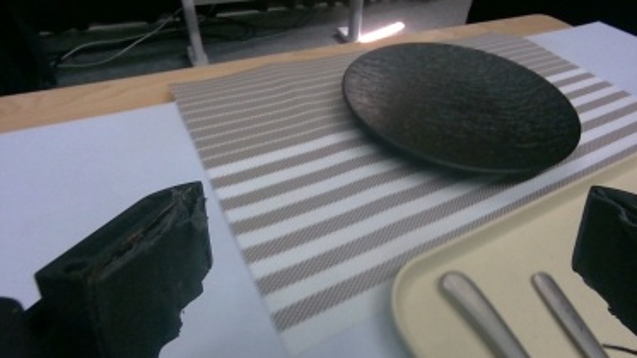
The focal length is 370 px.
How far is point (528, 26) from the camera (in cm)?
58.1
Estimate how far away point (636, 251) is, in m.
0.070
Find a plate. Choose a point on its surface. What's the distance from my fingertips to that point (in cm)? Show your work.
Where the fingertips would meet: at (388, 209), depth ~ 11.4 cm
Plate: at (460, 103), depth ~ 34.8 cm
Forward = object depth - fingertip depth = 34.8 - 11.4 = 23.4 cm
Right of the fingertips ~ 8.7 cm
Down from the fingertips ~ -8.4 cm
Distance = sqrt(forward**2 + right**2 + down**2) = sqrt(23.4**2 + 8.7**2 + (-8.4)**2) = 26.3 cm
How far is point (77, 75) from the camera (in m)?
1.486
